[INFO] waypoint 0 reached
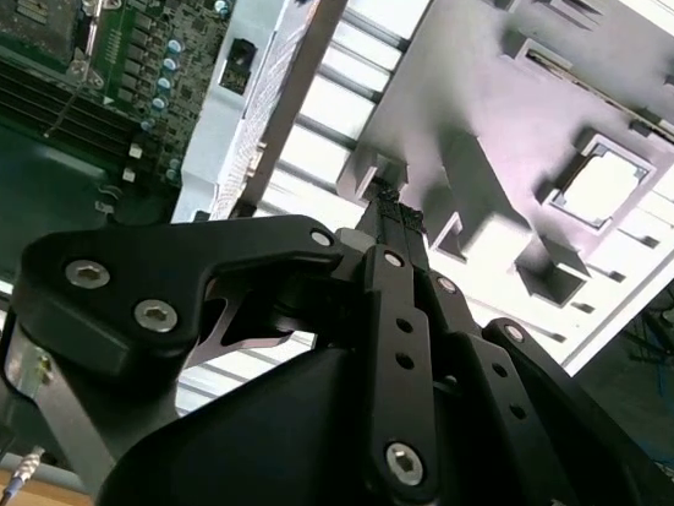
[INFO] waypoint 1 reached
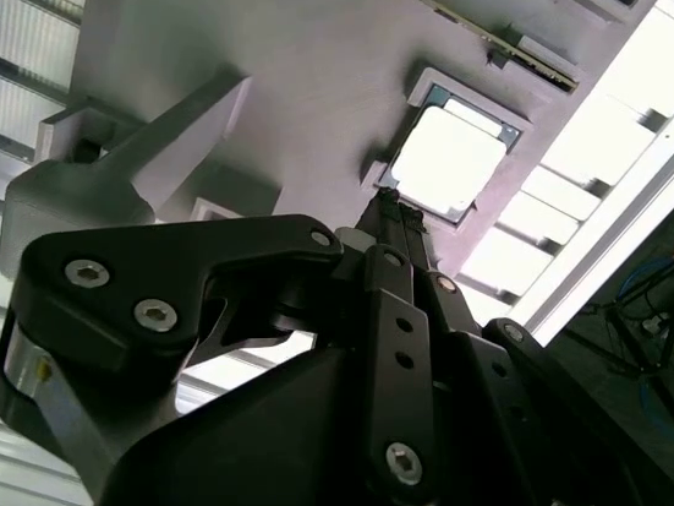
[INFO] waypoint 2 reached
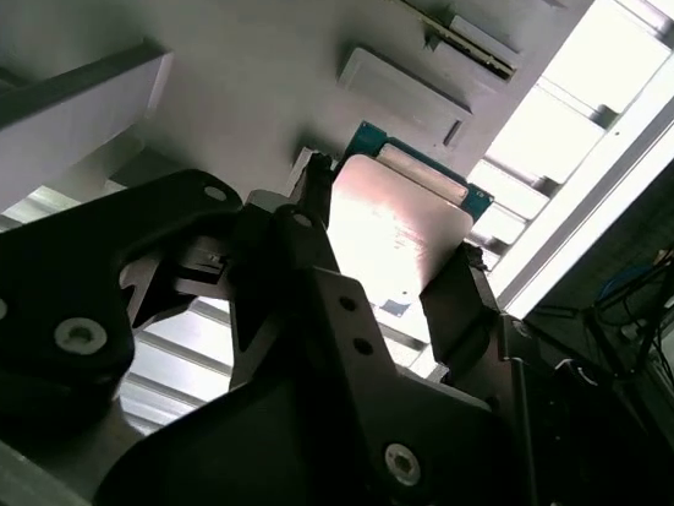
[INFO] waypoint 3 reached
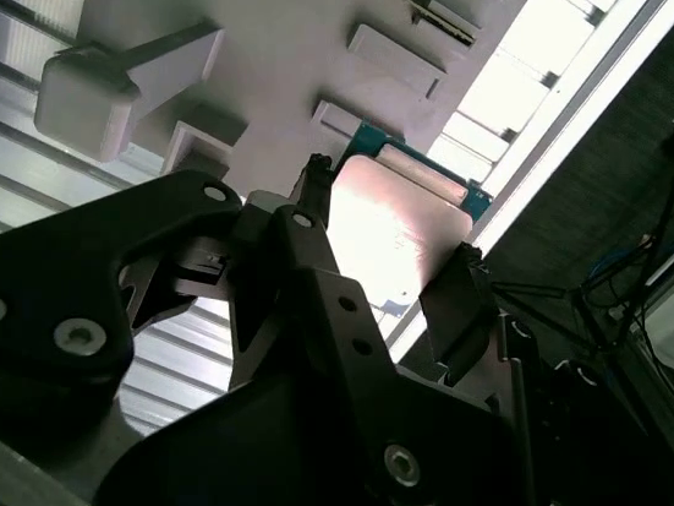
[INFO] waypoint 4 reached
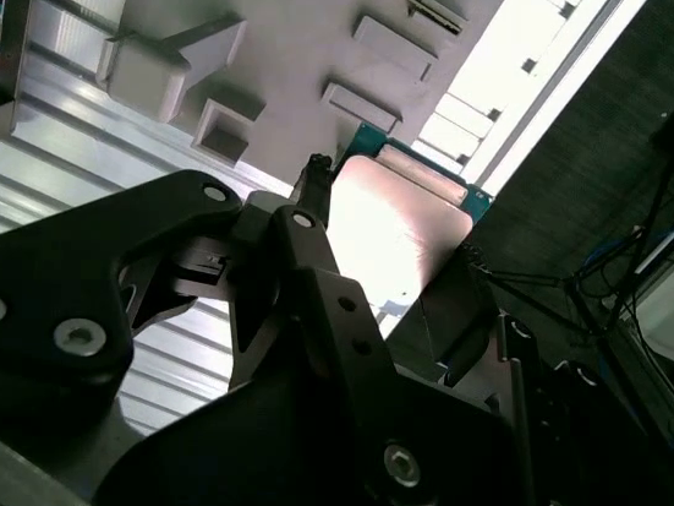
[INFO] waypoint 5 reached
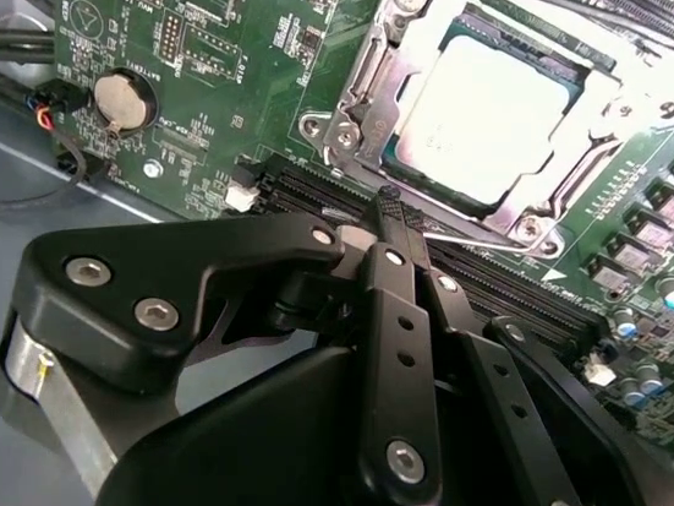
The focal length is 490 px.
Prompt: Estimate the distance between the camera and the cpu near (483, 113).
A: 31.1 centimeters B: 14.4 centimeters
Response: B

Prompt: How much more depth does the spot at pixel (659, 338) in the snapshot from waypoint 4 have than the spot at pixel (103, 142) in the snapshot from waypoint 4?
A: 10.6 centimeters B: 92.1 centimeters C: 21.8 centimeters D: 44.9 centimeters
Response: B

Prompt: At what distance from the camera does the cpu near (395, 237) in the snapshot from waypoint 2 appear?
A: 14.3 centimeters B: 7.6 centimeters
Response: A

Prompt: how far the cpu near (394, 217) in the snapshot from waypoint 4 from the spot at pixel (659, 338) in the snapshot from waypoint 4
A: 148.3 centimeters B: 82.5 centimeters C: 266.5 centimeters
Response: A

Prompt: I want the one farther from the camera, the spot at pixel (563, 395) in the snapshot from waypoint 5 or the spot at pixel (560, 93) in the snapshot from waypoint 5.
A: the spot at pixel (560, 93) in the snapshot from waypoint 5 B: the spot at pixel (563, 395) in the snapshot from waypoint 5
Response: A

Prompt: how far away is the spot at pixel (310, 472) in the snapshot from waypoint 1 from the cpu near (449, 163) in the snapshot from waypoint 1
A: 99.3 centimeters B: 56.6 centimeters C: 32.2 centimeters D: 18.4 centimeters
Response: D

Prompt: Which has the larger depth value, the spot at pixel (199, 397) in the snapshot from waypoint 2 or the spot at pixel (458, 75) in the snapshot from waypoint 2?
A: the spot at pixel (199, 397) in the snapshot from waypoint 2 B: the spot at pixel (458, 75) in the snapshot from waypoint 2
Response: A

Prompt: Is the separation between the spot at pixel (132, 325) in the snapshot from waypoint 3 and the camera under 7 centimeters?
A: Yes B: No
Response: B

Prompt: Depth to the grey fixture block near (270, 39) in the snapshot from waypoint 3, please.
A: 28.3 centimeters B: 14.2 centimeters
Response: A

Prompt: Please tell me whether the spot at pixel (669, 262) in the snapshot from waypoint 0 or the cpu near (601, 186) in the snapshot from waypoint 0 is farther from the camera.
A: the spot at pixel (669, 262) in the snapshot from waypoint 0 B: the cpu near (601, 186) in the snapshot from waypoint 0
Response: A

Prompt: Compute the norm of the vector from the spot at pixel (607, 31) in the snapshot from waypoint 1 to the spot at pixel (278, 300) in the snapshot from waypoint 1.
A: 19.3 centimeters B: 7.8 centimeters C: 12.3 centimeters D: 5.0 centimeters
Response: A

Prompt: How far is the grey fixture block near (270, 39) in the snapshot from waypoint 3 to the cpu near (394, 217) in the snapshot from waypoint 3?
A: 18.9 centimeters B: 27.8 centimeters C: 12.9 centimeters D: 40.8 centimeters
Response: A

